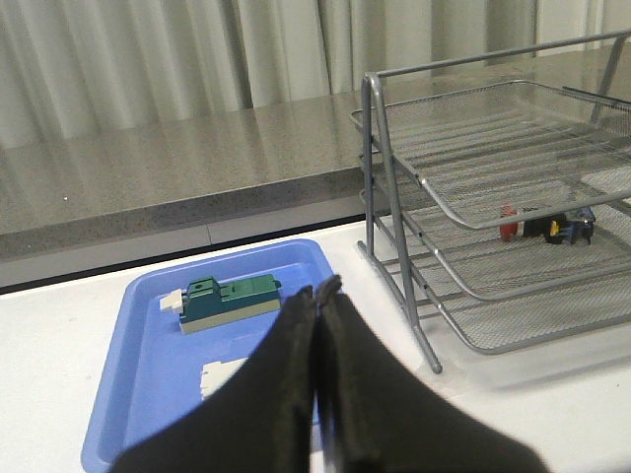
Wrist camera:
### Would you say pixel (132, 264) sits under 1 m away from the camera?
Yes.

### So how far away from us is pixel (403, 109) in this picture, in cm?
About 68.0 cm from the camera.

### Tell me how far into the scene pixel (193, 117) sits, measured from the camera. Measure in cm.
126.3 cm or so.

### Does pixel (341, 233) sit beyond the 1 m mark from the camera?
No.

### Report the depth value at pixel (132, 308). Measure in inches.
23.5 in or so.

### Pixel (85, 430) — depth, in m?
Its depth is about 0.463 m.

